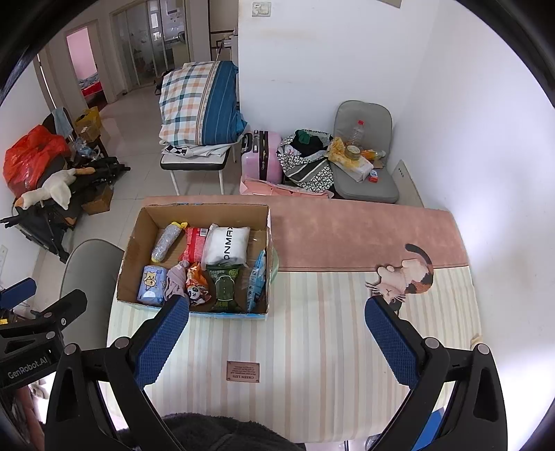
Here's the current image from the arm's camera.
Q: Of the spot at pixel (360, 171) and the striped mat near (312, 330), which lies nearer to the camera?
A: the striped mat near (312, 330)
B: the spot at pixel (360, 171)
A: A
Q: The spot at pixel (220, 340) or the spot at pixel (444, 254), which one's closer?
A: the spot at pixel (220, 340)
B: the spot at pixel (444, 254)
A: A
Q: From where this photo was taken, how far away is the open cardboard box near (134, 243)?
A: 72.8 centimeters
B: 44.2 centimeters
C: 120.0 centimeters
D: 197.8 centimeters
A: B
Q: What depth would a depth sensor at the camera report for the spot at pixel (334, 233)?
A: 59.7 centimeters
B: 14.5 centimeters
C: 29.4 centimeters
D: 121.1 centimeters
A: A
